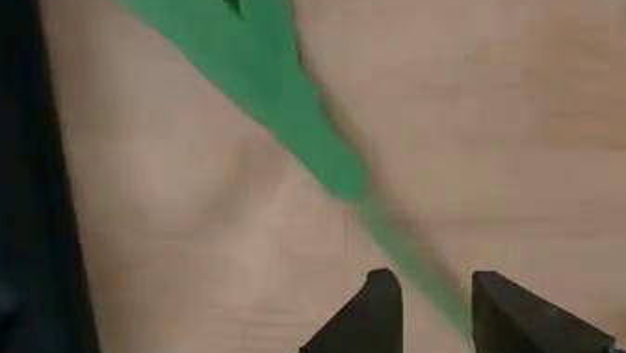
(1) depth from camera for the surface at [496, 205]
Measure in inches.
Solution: About 6.0 inches from the camera.
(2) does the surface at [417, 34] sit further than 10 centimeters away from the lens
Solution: yes
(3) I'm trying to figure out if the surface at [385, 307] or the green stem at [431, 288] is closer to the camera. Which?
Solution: The surface at [385, 307], I think.
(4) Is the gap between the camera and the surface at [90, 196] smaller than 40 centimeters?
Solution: yes
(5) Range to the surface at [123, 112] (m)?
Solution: It's about 0.187 meters away.
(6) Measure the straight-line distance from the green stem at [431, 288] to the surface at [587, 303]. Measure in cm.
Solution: It comes to 4.2 centimeters.
